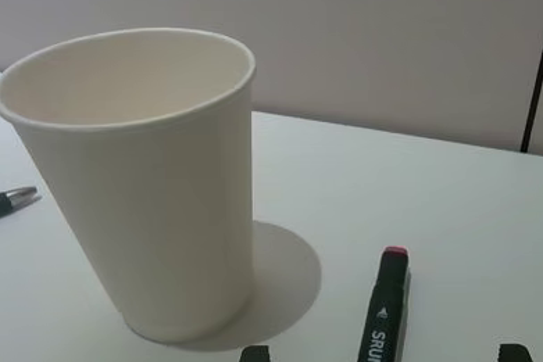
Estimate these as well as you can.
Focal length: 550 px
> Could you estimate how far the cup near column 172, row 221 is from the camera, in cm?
approximately 19.6 centimeters
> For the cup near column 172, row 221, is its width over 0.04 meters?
yep
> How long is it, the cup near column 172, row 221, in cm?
approximately 12.5 centimeters
